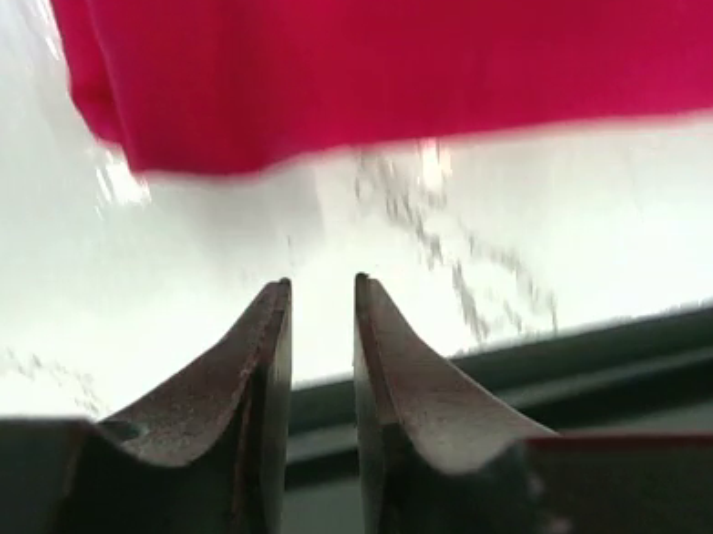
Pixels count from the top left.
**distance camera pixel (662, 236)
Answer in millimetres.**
191

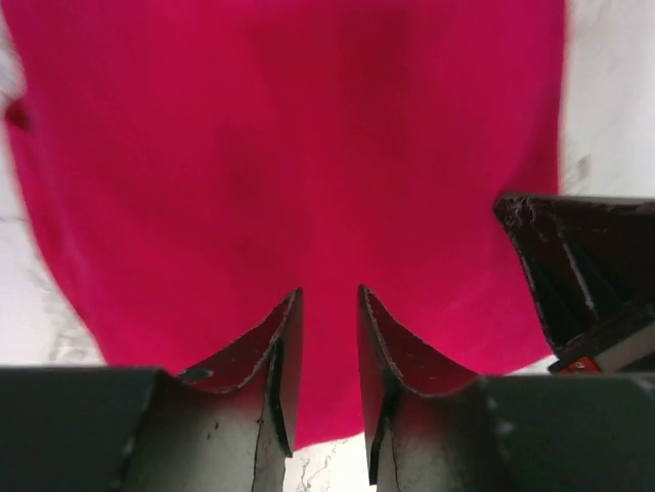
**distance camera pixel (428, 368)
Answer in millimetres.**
76

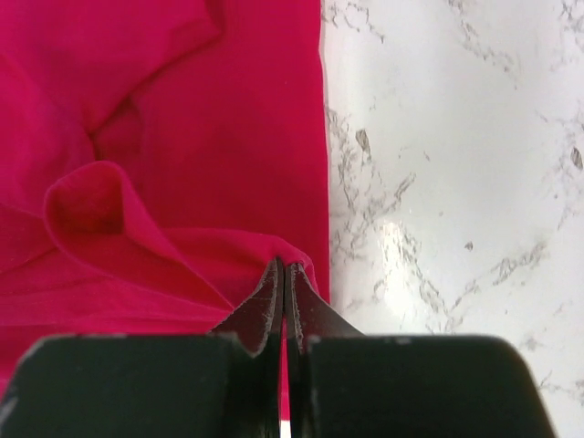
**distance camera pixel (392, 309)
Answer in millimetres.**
237

